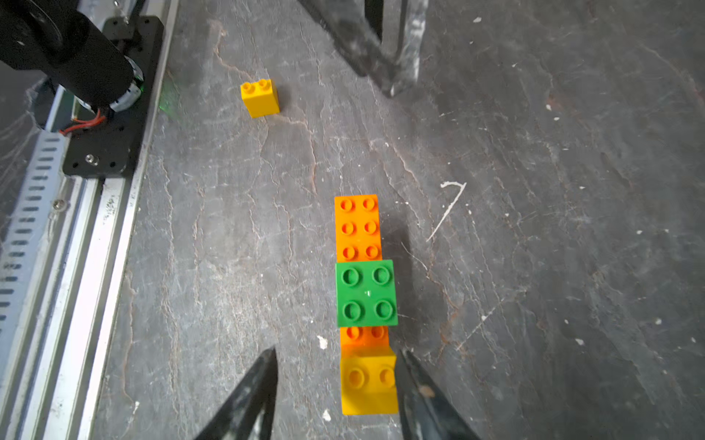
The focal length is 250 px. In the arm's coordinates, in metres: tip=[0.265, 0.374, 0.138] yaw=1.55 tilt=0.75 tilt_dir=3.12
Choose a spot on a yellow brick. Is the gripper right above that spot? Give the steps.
Yellow brick: at (368, 380)
Going straight down, the gripper lands at: (340, 336)
Gap right in the image ≈ 0.015 m
Gap up in the image ≈ -0.017 m
Image right, in the arm's axes = (cos(yaw), sin(yaw)) = (cos(1.55), sin(1.55)) = (0.021, 1.000)
Image up, in the arm's axes = (-sin(yaw), cos(yaw)) = (-1.000, 0.021)
Move = gap right · image right + gap up · image up = 0.015 · (0.021, 1.000) + (-0.017) · (-1.000, 0.021) = (0.017, 0.015) m
New position = tip + move = (0.265, 0.374) + (0.017, 0.015) = (0.282, 0.389) m
Length of the move = √(0.017² + 0.015²) = 0.023 m
Lined up (within 0.02 m)? 0.023 ≥ 0.02, so no
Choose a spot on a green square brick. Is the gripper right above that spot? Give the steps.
Green square brick: at (366, 293)
Going straight down, the gripper lands at: (340, 336)
Gap right in the image ≈ 0.013 m
Gap up in the image ≈ 0.024 m
Image right, in the arm's axes = (cos(yaw), sin(yaw)) = (cos(1.55), sin(1.55)) = (0.021, 1.000)
Image up, in the arm's axes = (-sin(yaw), cos(yaw)) = (-1.000, 0.021)
Move = gap right · image right + gap up · image up = 0.013 · (0.021, 1.000) + 0.024 · (-1.000, 0.021) = (-0.024, 0.014) m
New position = tip + move = (0.265, 0.374) + (-0.024, 0.014) = (0.241, 0.388) m
Length of the move = √((-0.024)² + 0.014²) = 0.028 m
Lined up (within 0.02 m)? 0.028 ≥ 0.02, so no
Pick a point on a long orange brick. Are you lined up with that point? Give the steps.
Long orange brick: at (357, 224)
Going straight down, the gripper lands at: (340, 336)
Gap right in the image ≈ 0.012 m
Gap up in the image ≈ 0.069 m
Image right, in the arm's axes = (cos(yaw), sin(yaw)) = (cos(1.55), sin(1.55)) = (0.021, 1.000)
Image up, in the arm's axes = (-sin(yaw), cos(yaw)) = (-1.000, 0.021)
Move = gap right · image right + gap up · image up = 0.012 · (0.021, 1.000) + 0.069 · (-1.000, 0.021) = (-0.069, 0.013) m
New position = tip + move = (0.265, 0.374) + (-0.069, 0.013) = (0.196, 0.387) m
Length of the move = √((-0.069)² + 0.013²) = 0.070 m
Lined up (within 0.02 m)? 0.070 ≥ 0.02, so no
